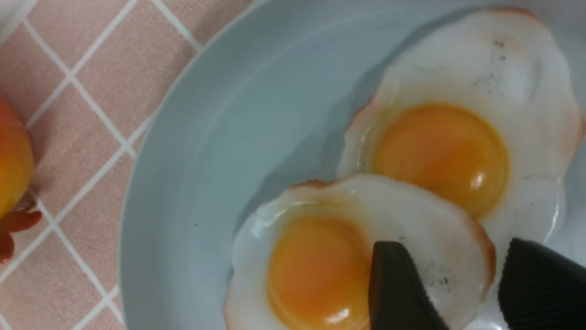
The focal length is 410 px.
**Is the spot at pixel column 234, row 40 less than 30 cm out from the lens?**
yes

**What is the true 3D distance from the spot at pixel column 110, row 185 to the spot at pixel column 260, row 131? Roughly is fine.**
approximately 7 cm

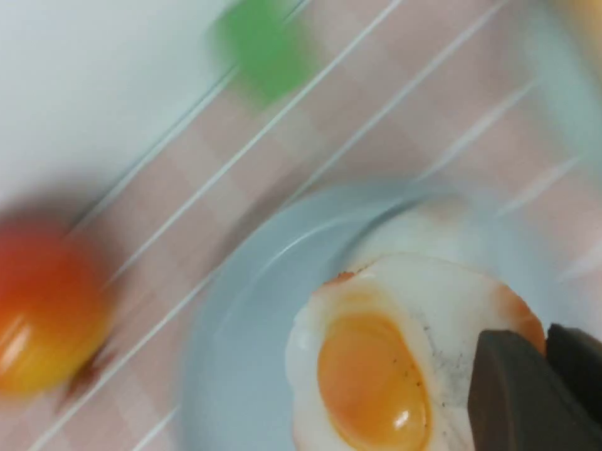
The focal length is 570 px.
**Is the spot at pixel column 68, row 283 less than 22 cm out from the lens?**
no

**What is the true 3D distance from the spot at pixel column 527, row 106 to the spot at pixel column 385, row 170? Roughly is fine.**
approximately 8 cm

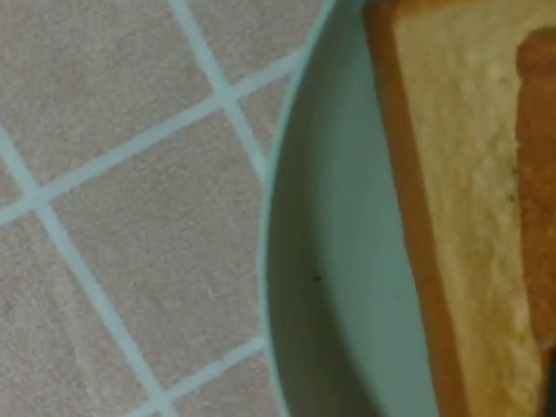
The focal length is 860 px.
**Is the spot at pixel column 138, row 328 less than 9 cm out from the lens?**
no

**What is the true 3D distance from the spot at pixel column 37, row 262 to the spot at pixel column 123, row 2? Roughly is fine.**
approximately 5 cm

